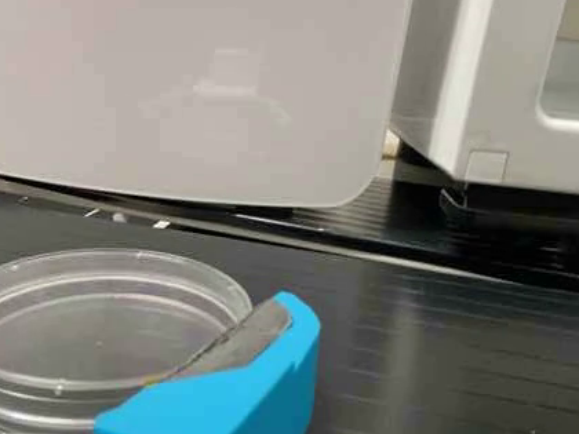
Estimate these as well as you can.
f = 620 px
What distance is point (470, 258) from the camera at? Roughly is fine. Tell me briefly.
350 millimeters from the camera.

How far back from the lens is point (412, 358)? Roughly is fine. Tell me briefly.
219 millimeters.

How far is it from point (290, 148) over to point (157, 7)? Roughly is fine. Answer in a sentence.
My estimate is 103 millimeters.

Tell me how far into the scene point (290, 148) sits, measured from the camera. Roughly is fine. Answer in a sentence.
The camera is 355 millimeters from point (290, 148).

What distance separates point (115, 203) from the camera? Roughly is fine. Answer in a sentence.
Its depth is about 384 millimeters.

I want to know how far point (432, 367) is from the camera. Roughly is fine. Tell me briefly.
About 215 millimeters from the camera.

